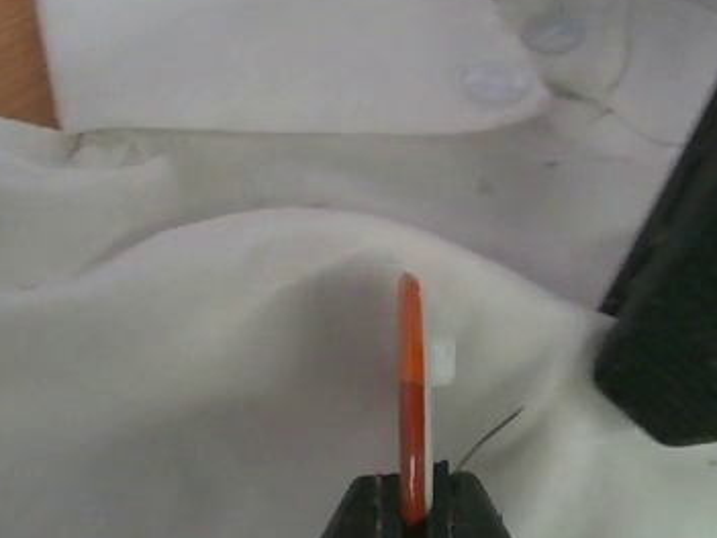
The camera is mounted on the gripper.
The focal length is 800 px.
| shirt in view | Yes. |
